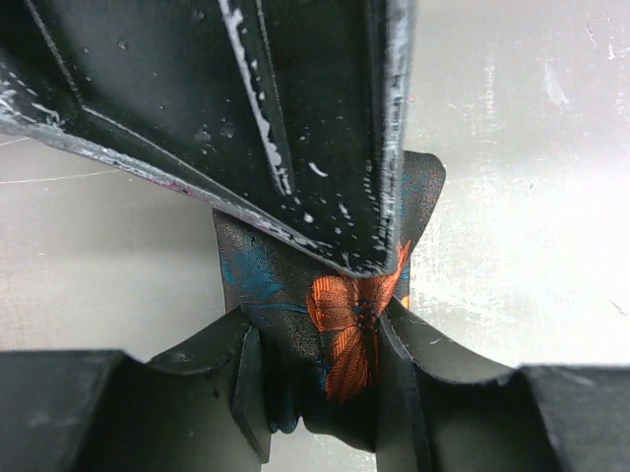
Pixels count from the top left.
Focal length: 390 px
Operator: Looking at this photo, what's the depth of the fabric at pixel column 316, row 315? Use cm.
Robot: Approx. 10.5 cm.
